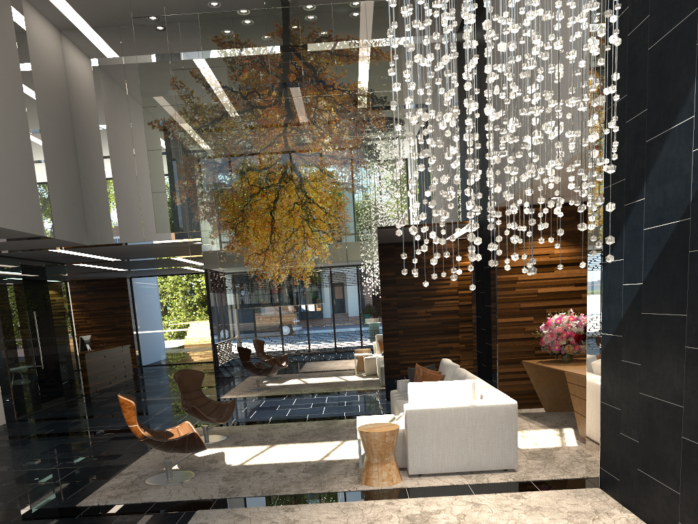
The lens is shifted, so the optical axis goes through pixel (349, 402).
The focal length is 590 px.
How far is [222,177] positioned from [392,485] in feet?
17.7

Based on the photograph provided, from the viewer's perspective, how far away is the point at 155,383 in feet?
46.2

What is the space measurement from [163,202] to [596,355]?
20.8 ft

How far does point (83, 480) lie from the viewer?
6164 millimetres

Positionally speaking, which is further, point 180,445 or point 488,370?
point 488,370

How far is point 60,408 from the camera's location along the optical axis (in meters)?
11.2

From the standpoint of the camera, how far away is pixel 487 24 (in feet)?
9.31

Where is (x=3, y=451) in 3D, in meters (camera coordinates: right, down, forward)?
(-4.57, 0.64, 7.79)

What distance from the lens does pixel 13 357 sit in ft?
33.5

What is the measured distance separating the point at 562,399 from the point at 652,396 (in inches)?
162

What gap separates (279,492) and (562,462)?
9.03 feet

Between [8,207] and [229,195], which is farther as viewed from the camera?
[229,195]

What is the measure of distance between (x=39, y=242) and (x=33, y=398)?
332cm

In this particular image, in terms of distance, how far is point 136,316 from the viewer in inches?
732

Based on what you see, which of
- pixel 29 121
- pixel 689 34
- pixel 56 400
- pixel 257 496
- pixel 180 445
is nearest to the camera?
pixel 689 34

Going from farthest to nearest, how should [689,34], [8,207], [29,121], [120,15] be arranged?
[120,15] > [29,121] > [8,207] > [689,34]

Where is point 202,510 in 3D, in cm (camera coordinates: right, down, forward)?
(-124, 91, 499)

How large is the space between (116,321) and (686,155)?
1754 cm

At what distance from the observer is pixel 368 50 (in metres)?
8.01

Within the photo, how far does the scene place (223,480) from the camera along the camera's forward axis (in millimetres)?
5821

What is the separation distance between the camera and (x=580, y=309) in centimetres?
815

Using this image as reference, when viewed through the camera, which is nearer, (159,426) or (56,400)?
(159,426)

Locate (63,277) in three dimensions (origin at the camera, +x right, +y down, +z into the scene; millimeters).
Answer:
(-5905, -2606, 12167)
